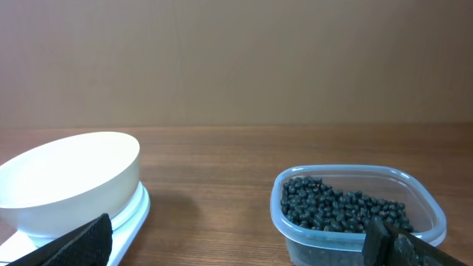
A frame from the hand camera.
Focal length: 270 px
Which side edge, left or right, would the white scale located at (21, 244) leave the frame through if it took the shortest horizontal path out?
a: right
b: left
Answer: b
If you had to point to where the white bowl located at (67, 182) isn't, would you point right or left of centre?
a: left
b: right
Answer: b
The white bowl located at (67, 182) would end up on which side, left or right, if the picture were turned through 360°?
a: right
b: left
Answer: b
